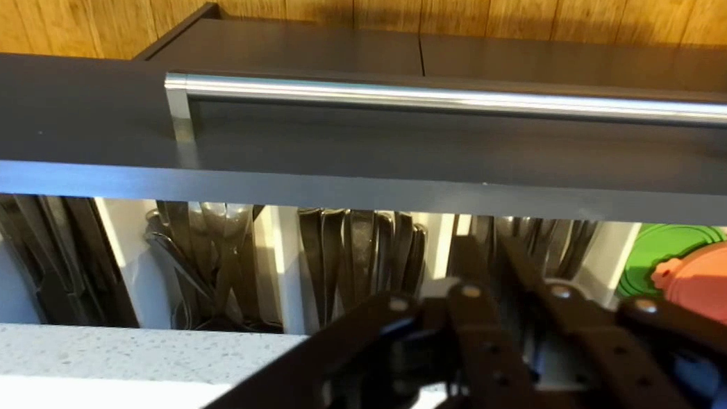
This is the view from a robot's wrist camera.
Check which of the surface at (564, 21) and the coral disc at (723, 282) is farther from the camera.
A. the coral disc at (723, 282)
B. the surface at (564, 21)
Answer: B. the surface at (564, 21)
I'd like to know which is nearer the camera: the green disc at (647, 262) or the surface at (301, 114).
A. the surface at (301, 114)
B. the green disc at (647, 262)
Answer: A. the surface at (301, 114)
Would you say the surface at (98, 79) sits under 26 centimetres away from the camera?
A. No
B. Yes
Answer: A. No
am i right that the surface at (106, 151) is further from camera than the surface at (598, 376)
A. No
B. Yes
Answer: B. Yes
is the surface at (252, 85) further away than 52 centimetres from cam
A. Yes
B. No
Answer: B. No
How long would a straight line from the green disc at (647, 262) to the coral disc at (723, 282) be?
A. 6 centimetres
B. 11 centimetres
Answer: A. 6 centimetres
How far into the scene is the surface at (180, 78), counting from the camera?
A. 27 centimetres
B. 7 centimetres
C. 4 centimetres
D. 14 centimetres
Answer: A. 27 centimetres
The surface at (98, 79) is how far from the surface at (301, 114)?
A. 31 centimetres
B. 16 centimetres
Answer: B. 16 centimetres
